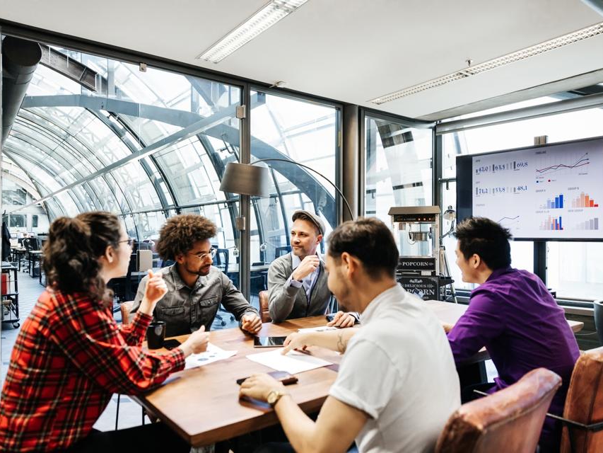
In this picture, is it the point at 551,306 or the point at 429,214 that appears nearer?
the point at 551,306

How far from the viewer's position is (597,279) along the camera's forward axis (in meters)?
5.04

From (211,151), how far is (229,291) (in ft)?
7.33

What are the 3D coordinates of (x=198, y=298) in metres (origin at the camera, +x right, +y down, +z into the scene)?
(-0.57, 0.40, 2.45)

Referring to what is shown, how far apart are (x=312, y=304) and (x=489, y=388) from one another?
118cm

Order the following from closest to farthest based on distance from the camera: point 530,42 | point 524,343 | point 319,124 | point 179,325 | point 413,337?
point 413,337 → point 524,343 → point 179,325 → point 530,42 → point 319,124

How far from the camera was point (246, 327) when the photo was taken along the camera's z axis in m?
2.23

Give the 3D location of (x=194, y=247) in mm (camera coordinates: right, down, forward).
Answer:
(-579, 113, 2391)

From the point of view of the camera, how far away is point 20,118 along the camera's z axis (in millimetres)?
3518

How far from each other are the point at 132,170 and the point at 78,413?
301cm

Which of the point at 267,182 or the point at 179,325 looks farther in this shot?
the point at 267,182

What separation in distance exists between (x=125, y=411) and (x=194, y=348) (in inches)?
77.8

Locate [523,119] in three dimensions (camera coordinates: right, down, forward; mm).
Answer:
(2684, -1295, 5215)

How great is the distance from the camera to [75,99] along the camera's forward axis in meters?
3.74

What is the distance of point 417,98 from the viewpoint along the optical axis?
16.3ft

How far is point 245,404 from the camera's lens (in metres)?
1.34

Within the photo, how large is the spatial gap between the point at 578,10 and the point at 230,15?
7.98 feet

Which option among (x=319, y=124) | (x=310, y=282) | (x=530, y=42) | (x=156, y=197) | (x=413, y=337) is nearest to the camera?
(x=413, y=337)

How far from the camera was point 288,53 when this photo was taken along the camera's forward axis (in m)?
3.76

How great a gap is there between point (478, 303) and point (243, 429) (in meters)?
1.11

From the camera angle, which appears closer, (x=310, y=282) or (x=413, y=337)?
(x=413, y=337)

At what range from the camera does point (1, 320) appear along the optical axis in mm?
3317

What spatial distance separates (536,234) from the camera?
468 centimetres
